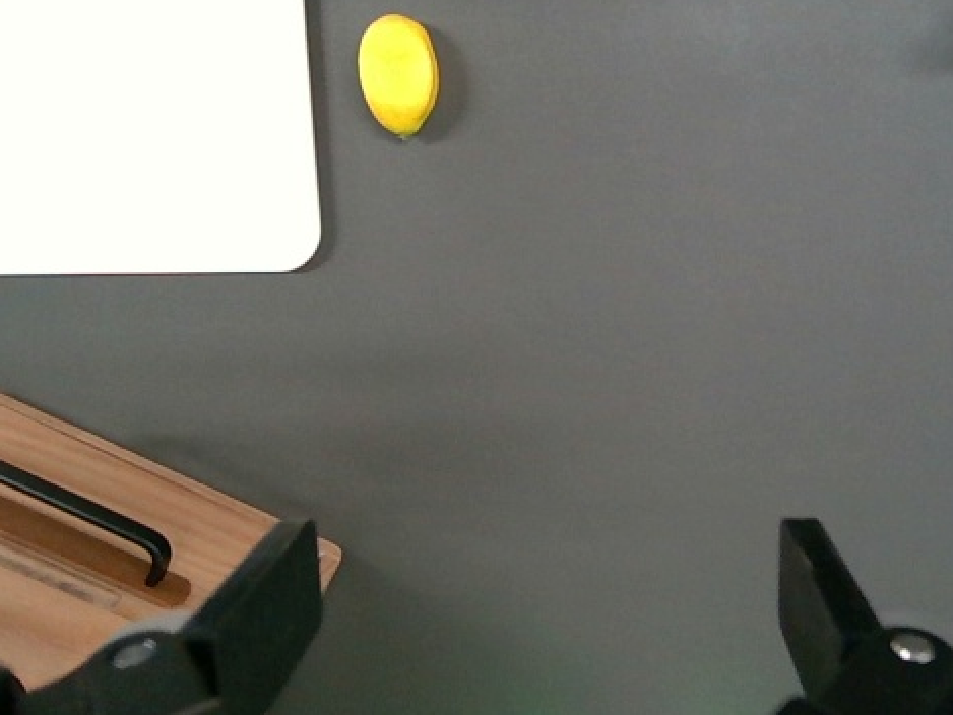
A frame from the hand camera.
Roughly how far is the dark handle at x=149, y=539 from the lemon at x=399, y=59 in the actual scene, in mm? 373 millimetres
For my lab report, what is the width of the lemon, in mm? 55 millimetres
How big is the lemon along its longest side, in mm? 85 millimetres
